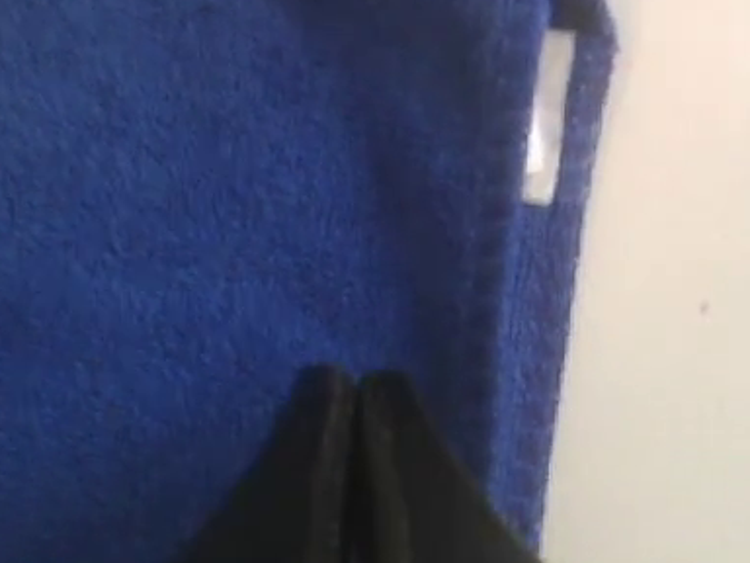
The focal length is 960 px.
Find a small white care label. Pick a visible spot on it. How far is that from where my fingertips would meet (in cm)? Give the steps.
Where the fingertips would meet: pixel (347, 445), depth ~ 12.0 cm
Small white care label: pixel (541, 165), depth ~ 14.5 cm
Forward = object depth - fingertip depth = 14.5 - 12.0 = 2.5 cm
Right of the fingertips ~ 2.9 cm
Down from the fingertips ~ -3.6 cm
Distance = sqrt(forward**2 + right**2 + down**2) = sqrt(2.5**2 + 2.9**2 + (-3.6)**2) = 5.3 cm
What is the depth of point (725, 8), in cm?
14.8
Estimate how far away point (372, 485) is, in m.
0.09
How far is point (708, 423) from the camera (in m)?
0.14
